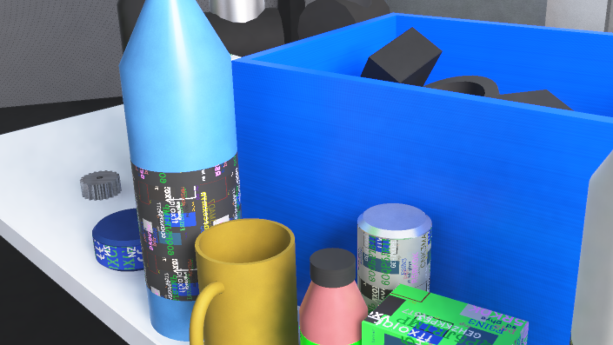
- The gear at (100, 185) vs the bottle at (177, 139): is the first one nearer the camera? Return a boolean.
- false
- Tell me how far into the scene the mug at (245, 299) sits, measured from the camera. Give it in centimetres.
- 52.8 cm
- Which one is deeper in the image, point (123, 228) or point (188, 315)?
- point (123, 228)
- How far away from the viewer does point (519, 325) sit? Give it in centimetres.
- 45.7 cm
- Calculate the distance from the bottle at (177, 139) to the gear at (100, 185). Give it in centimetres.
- 37.6 cm
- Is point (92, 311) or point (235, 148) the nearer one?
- point (235, 148)
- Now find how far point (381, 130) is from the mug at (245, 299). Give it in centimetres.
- 16.0 cm
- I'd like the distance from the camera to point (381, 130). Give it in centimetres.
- 53.8 cm
